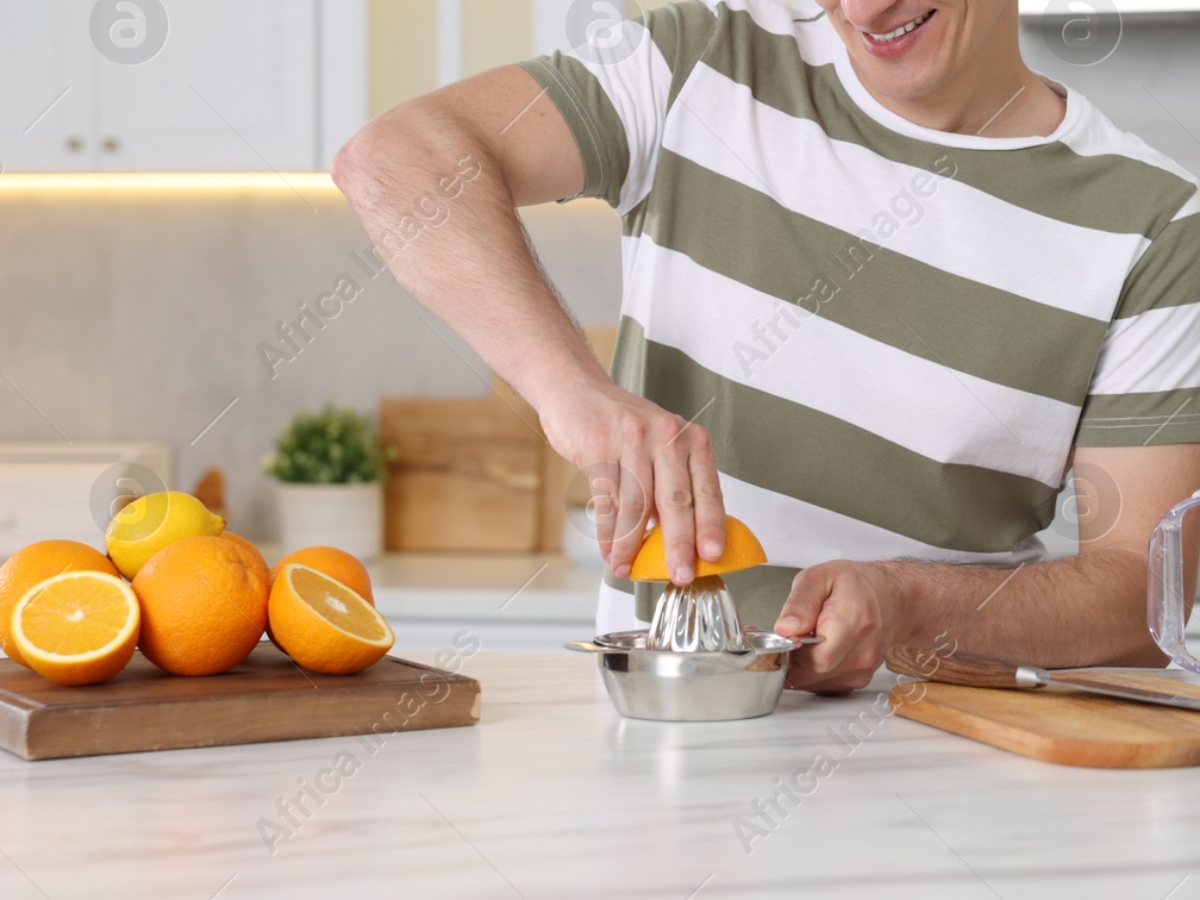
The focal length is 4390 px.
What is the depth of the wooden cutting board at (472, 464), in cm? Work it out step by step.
Edge pixels: (385, 475), (544, 475)
Actual span ≈ 19.3 cm
Apparent span = 544 - 385 = 159 px
Distance = focal length * actual span / apparent span = 4390 * 19.3 / 159 = 532.9 cm
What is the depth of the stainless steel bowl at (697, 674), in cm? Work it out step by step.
Edge pixels: (568, 647), (800, 644)
Actual span ≈ 14.3 cm
Apparent span = sqrt((800 - 568)^2 + (647 - 644)^2) = 232 px
Distance = focal length * actual span / apparent span = 4390 * 14.3 / 232 = 270.6 cm
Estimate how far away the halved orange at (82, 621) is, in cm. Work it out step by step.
Edge pixels: (10, 625), (139, 625)
Actual span ≈ 7.8 cm
Apparent span = 139 - 10 = 129 px
Distance = focal length * actual span / apparent span = 4390 * 7.8 / 129 = 265.4 cm
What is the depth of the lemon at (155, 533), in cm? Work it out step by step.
Edge pixels: (107, 553), (203, 503)
Actual span ≈ 6.7 cm
Apparent span = sqrt((203 - 107)^2 + (553 - 503)^2) = 108 px
Distance = focal length * actual span / apparent span = 4390 * 6.7 / 108 = 272.3 cm
